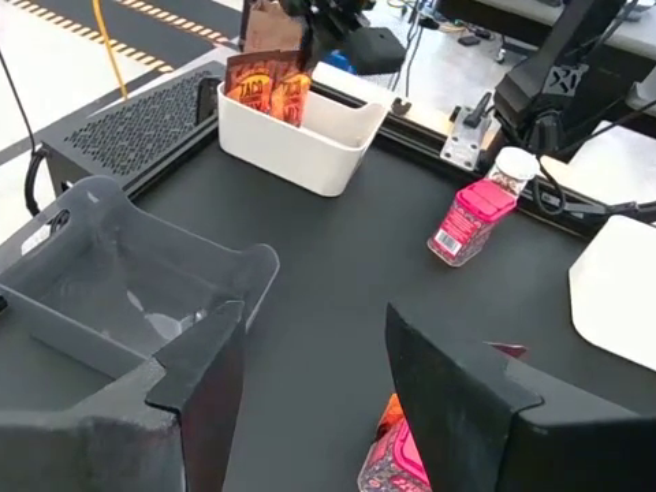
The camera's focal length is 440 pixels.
[INFO] width of the jar at (513, 171) in scene (mm): 43
[INFO] the jar at (513, 171) depth estimate (mm): 499
